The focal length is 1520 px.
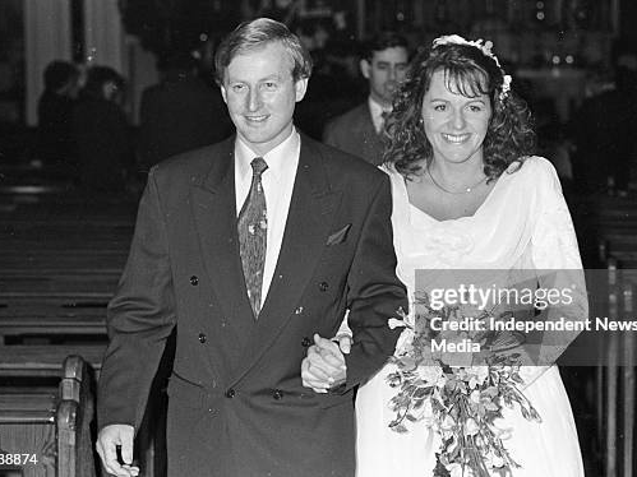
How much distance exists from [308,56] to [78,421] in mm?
1169

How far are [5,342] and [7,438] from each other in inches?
61.3

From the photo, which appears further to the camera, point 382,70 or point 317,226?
point 382,70

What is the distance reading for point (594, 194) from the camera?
8077 mm

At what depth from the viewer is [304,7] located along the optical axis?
12.5 metres

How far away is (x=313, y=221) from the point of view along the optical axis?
288cm

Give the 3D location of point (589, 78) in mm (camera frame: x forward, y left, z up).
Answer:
(13375, -2392, 1416)

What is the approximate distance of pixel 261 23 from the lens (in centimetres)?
280

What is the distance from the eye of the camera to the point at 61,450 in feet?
11.2

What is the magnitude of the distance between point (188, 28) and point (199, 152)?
8.93 meters

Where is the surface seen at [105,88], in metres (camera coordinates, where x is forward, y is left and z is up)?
(9.07, 1.27, 0.89)

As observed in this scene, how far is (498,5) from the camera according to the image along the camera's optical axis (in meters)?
13.7

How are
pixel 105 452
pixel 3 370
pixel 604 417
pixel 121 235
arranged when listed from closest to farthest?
1. pixel 105 452
2. pixel 3 370
3. pixel 604 417
4. pixel 121 235

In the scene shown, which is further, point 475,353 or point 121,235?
point 121,235

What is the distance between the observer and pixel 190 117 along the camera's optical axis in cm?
704

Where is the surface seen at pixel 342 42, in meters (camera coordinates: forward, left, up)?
(12.26, -0.20, 1.58)

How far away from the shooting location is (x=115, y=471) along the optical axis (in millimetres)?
2810

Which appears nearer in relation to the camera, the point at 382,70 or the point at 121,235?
the point at 382,70

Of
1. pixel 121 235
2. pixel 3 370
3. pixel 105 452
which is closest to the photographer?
pixel 105 452

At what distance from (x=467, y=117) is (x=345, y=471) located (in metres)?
0.80

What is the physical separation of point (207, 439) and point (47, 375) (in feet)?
4.78

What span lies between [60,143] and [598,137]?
462 cm

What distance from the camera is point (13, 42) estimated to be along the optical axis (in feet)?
42.1
